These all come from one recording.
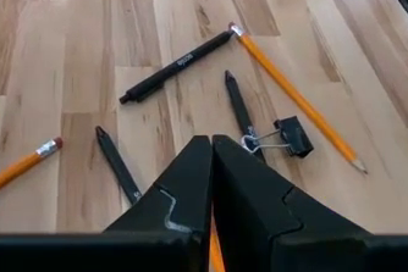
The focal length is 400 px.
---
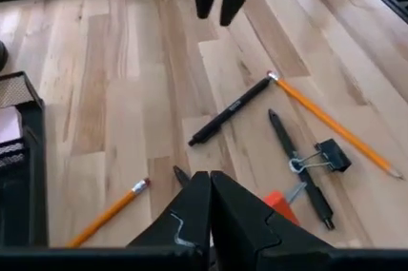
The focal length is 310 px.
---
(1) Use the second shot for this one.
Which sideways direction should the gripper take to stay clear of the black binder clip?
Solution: left
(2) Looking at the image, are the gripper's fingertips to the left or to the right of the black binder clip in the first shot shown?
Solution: left
